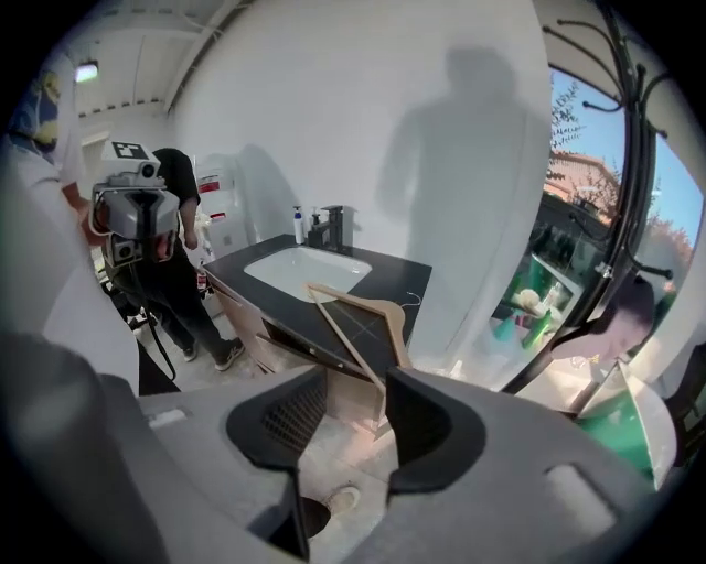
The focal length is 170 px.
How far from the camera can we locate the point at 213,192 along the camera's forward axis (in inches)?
31.67

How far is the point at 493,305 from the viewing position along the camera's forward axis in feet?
1.722

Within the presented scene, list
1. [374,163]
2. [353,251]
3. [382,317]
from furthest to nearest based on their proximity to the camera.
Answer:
[353,251] > [374,163] > [382,317]

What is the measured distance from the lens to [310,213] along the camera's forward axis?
0.741 m

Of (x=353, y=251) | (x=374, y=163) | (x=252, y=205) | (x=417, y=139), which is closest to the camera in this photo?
(x=417, y=139)

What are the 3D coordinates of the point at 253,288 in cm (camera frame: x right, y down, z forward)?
(-28.7, 1.5, 43.0)

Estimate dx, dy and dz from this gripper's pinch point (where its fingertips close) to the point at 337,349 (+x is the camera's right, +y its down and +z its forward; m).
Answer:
(-0.024, 0.067, 0.176)

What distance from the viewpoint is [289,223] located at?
0.861 m

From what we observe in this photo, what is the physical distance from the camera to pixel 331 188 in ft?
2.134

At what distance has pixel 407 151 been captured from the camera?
452 millimetres

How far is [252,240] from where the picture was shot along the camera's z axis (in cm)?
113.7

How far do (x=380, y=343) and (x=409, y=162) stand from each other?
1.829 feet

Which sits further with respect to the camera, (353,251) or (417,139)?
(353,251)

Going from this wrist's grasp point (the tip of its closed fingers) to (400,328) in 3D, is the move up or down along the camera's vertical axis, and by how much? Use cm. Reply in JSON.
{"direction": "down", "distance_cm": 3.9}

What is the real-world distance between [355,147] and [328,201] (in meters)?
0.252

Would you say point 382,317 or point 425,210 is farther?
point 425,210

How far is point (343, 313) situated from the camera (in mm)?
361

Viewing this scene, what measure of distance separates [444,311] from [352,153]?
2.405 ft

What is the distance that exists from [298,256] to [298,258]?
2.1 centimetres

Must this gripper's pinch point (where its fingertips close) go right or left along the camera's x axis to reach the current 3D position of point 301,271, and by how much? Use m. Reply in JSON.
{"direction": "left", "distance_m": 0.169}

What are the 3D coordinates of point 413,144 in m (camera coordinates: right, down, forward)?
(0.192, -0.450, 0.433)

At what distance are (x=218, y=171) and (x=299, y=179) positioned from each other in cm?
65.3

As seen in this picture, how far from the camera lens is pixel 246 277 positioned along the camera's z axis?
0.480m

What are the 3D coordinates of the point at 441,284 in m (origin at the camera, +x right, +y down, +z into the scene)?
(0.344, 0.008, 0.608)

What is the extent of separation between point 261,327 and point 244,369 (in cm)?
86.3

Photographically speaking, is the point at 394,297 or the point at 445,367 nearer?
the point at 394,297

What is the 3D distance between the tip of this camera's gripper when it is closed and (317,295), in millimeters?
318
